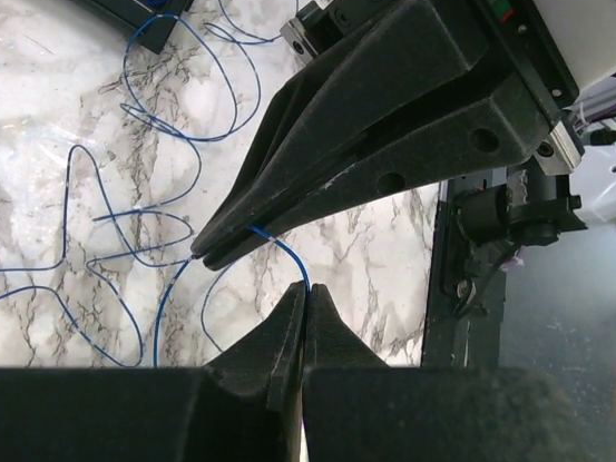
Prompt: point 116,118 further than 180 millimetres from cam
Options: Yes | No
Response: Yes

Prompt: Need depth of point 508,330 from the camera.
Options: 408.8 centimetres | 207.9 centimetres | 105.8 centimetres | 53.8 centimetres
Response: 53.8 centimetres

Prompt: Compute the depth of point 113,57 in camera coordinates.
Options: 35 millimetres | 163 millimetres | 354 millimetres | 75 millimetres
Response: 354 millimetres

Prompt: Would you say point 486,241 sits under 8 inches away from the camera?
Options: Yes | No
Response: No

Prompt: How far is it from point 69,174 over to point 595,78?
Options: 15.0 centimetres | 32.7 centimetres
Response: 32.7 centimetres

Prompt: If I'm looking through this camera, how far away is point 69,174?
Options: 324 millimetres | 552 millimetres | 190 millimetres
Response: 324 millimetres

